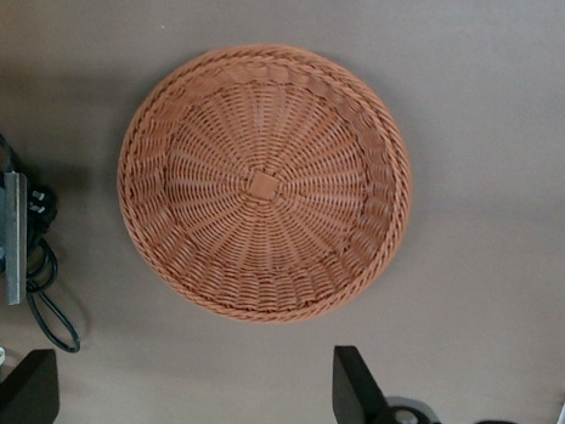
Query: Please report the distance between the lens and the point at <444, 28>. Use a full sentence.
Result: The depth of the point at <444, 28> is 45.4 cm.
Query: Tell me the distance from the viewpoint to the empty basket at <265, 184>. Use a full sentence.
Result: In this image, the depth of the empty basket at <265, 184> is roughly 50.3 cm.
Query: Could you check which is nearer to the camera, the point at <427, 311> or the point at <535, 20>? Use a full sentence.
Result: Checking the point at <427, 311> against the point at <535, 20>, the one with less depth is the point at <535, 20>.
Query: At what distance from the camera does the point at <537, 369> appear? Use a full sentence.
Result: The scene depth at the point at <537, 369> is 59.9 cm.
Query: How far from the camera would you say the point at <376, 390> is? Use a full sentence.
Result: The depth of the point at <376, 390> is 12.1 cm.
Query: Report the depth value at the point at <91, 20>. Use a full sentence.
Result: The photo places the point at <91, 20> at a depth of 46.4 cm.
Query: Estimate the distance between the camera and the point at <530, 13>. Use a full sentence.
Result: The photo places the point at <530, 13> at a depth of 44.7 cm.
